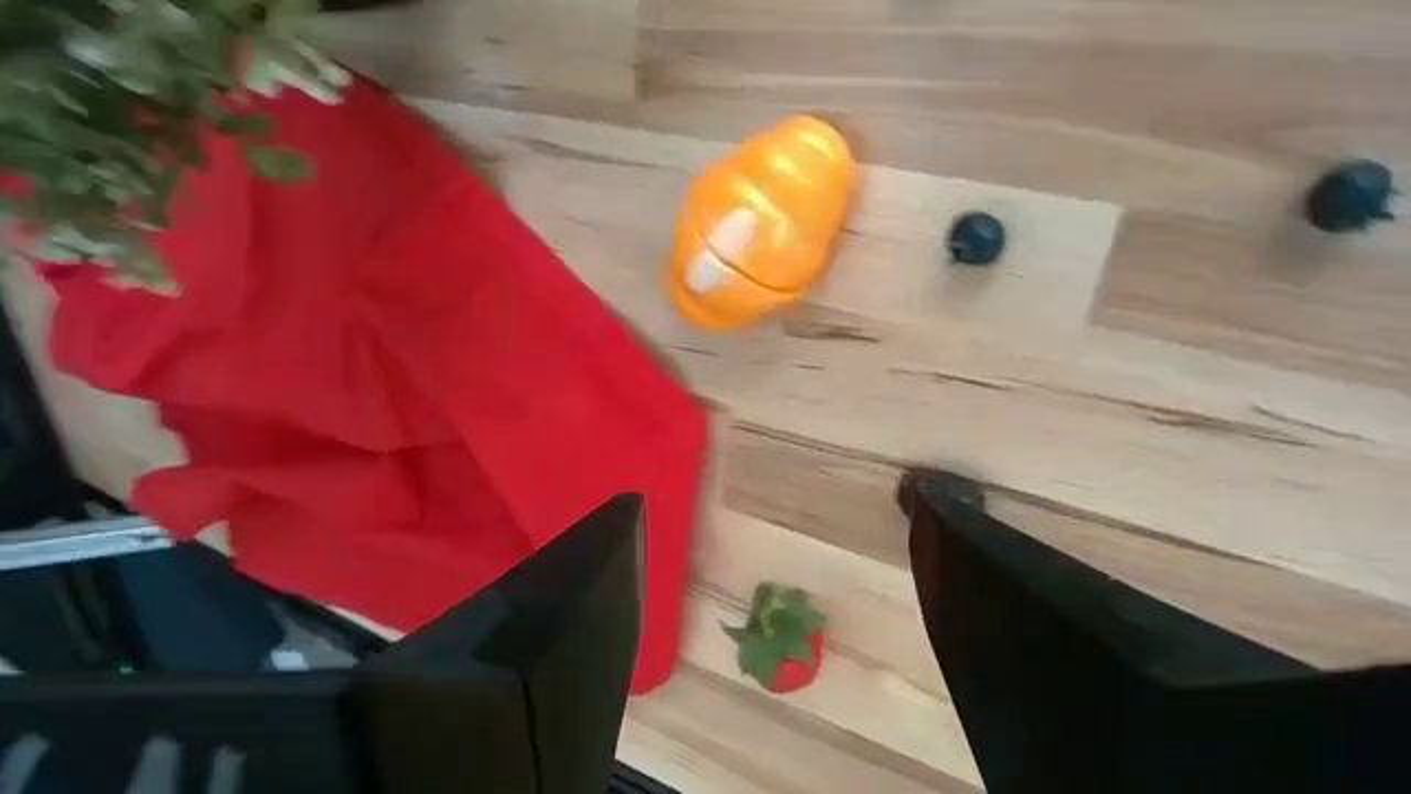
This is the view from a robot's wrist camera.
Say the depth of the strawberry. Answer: 25.8 cm
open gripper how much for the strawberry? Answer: 3.2 cm
